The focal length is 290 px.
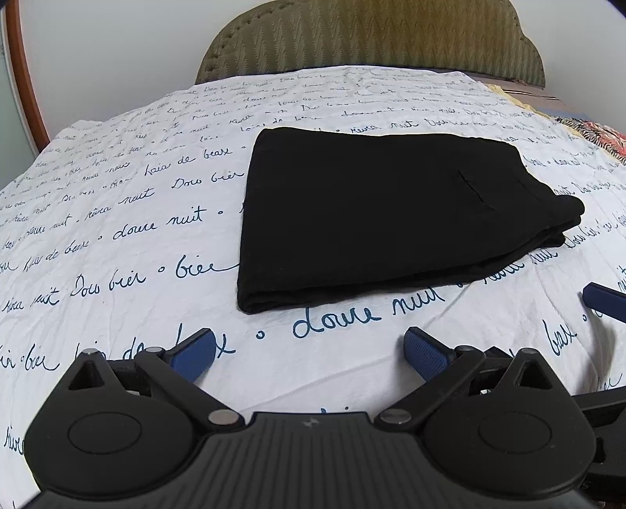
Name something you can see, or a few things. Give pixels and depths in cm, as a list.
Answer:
- black pants (384, 212): 18.7 cm
- bed sheet (117, 219): 24.7 cm

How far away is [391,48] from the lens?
100.6 centimetres

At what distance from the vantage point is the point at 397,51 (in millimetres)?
1019

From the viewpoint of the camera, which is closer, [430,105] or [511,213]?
[511,213]

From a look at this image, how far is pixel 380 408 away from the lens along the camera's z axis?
117mm

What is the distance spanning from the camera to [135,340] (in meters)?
0.151

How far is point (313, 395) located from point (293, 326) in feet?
0.129

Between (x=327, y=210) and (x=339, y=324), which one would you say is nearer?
(x=339, y=324)

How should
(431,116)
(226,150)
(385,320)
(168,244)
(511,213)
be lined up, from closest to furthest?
1. (385,320)
2. (511,213)
3. (168,244)
4. (226,150)
5. (431,116)

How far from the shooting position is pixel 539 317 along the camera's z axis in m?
0.137

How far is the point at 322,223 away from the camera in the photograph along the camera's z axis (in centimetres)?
18.1

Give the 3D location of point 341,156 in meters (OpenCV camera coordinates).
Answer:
(0.027, -0.092, 0.249)

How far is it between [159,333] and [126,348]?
0.025 metres

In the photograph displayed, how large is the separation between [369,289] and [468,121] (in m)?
0.397

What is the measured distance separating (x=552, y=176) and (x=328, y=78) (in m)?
0.547

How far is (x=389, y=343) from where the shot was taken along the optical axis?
140 mm

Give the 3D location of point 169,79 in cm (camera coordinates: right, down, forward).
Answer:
(-56.3, -71.9, 89.8)

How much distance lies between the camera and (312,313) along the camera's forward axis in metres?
0.156
